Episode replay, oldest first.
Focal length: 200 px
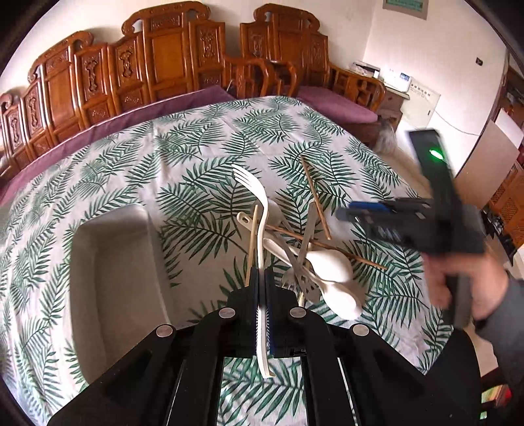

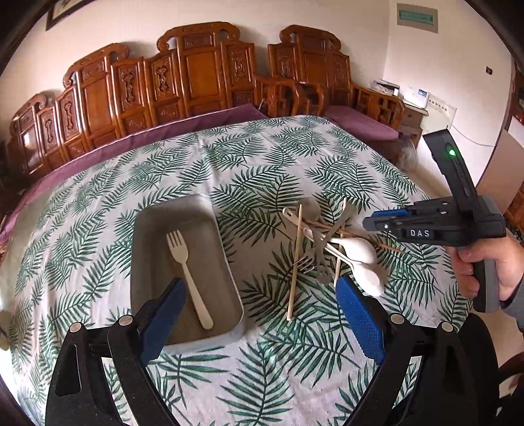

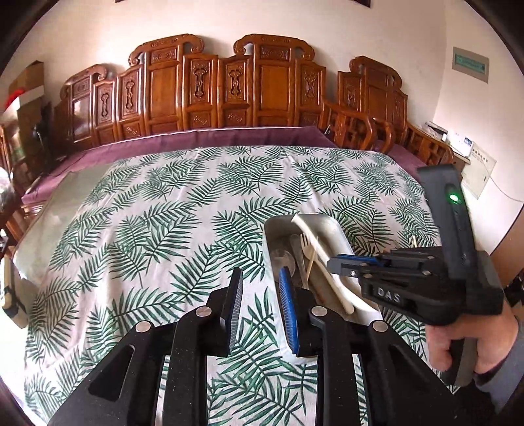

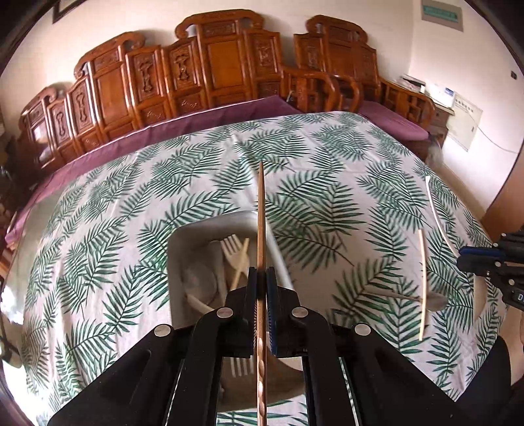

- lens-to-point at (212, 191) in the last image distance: 354 millimetres.
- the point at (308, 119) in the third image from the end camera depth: 680 millimetres.
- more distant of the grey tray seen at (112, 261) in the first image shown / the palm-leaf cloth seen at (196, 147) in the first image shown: The palm-leaf cloth.
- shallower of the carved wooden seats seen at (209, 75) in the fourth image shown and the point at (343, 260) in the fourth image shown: The point at (343, 260) in the fourth image shown.
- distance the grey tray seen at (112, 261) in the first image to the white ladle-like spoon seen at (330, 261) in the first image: 285 millimetres.
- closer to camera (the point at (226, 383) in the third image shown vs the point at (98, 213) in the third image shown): The point at (226, 383) in the third image shown.
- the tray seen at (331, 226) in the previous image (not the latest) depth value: 315 millimetres.
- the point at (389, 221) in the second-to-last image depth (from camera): 402 millimetres.
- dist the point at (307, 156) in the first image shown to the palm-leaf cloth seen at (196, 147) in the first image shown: 231 millimetres.
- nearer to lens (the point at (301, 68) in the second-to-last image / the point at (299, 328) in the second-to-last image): The point at (299, 328) in the second-to-last image.
